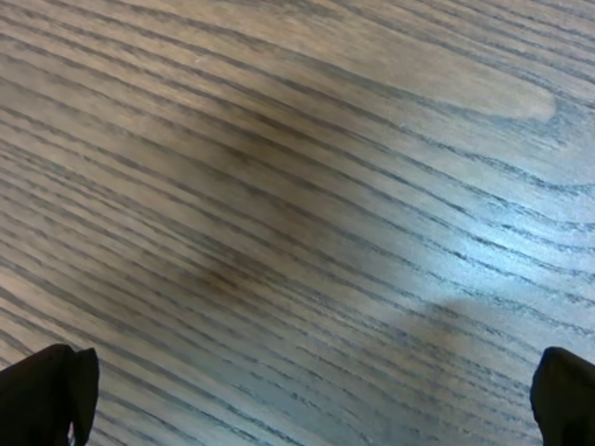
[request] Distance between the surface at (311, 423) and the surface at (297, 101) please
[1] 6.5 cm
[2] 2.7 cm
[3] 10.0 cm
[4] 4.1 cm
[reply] 3
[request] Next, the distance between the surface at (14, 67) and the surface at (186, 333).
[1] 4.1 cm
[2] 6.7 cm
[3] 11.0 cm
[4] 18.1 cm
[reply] 3
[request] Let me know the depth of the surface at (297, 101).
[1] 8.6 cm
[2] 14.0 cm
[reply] 2
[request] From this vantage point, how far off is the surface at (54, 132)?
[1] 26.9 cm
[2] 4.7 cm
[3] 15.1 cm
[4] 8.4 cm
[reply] 3
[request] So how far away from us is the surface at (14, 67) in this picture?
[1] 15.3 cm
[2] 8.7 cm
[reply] 1
